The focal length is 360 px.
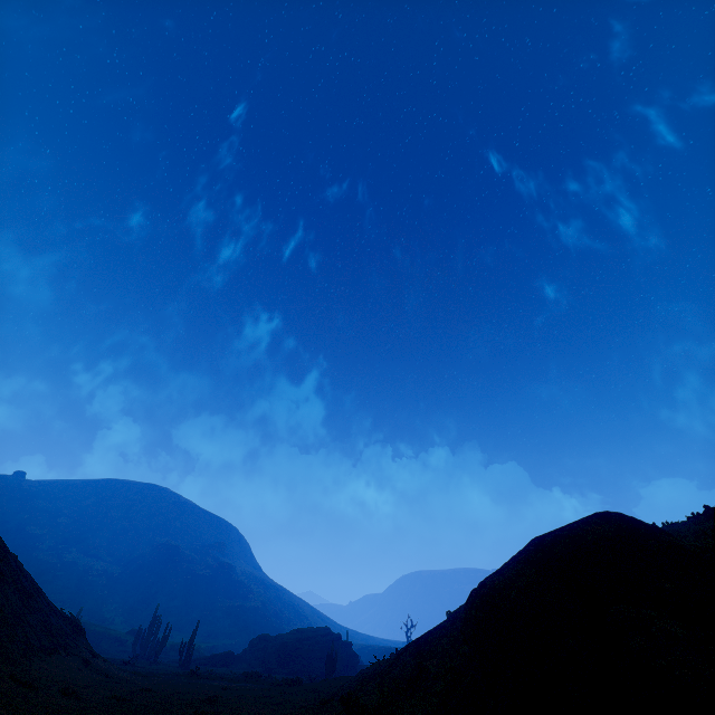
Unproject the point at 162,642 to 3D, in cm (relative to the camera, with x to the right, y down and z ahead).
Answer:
(-2130, 3119, 3906)

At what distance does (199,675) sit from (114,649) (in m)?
40.4

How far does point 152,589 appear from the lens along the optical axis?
7606 cm

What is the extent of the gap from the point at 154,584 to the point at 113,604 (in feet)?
27.8

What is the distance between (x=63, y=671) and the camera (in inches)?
523

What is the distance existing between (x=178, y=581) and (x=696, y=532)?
3799 inches

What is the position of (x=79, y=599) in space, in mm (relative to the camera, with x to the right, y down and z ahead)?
(-52952, 46133, 68188)

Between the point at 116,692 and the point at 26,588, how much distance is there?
30.9 feet

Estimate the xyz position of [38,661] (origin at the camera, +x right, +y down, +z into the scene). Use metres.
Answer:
(-11.33, 10.81, 12.70)

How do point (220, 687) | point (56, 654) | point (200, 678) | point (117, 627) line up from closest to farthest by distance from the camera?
point (56, 654)
point (220, 687)
point (200, 678)
point (117, 627)

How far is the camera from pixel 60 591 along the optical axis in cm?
6812

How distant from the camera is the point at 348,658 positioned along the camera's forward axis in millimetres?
46344

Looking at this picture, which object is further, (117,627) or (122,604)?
(122,604)

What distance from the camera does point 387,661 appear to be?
1599cm

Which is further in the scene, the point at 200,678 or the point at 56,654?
the point at 200,678

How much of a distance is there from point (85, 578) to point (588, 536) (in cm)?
10059

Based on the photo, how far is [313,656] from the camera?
42.9m

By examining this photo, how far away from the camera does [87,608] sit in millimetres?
66688

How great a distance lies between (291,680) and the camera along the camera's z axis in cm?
2220

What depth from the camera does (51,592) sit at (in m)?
66.9

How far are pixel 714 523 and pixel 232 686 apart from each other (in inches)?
917

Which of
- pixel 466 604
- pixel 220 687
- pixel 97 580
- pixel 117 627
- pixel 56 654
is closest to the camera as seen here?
pixel 466 604

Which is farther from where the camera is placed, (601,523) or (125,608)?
(125,608)
